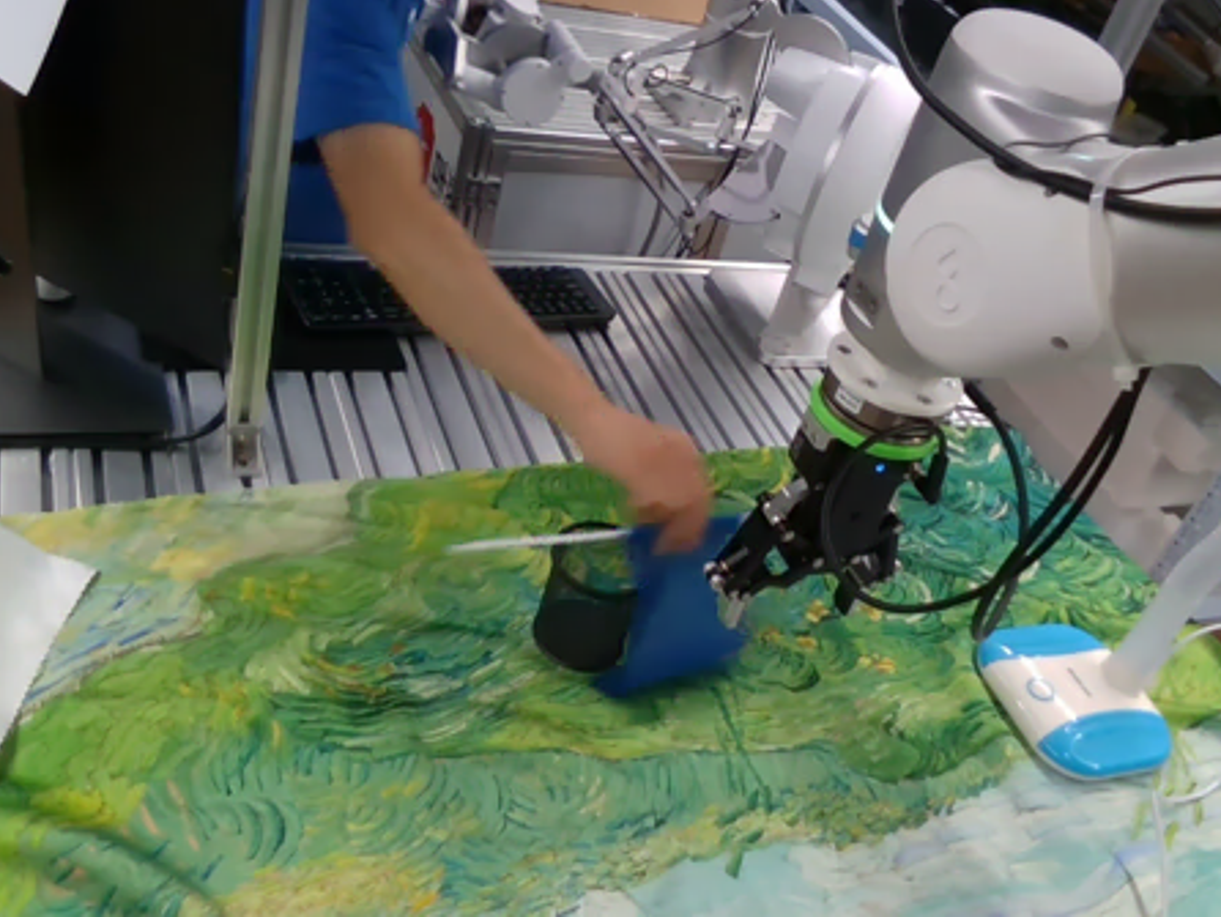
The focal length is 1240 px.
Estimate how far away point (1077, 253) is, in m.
0.504
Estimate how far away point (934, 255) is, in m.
0.557
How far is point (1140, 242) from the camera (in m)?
0.483
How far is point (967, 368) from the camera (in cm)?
56.2
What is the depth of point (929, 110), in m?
0.686
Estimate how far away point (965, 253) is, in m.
0.543
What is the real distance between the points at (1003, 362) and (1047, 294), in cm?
4.3
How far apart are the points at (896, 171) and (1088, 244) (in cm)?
23.2
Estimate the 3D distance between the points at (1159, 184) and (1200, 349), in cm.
6.6
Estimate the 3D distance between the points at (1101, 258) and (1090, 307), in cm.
2.1
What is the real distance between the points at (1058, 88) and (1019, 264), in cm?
14.7
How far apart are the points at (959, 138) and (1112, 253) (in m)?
0.194
